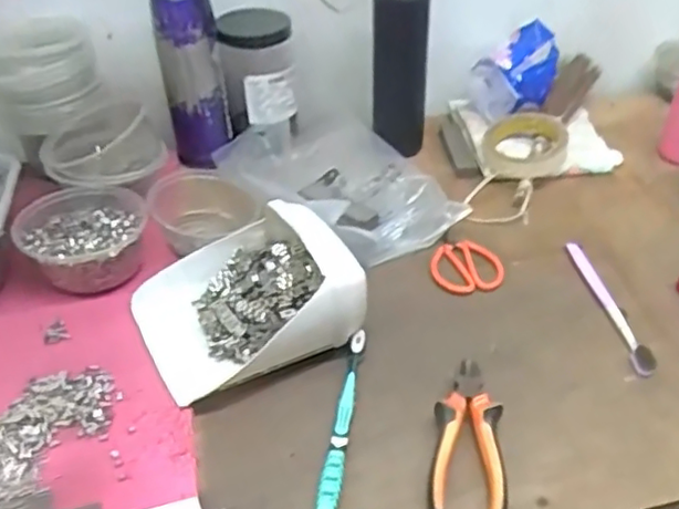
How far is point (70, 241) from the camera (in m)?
0.622
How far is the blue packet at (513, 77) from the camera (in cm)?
86.1
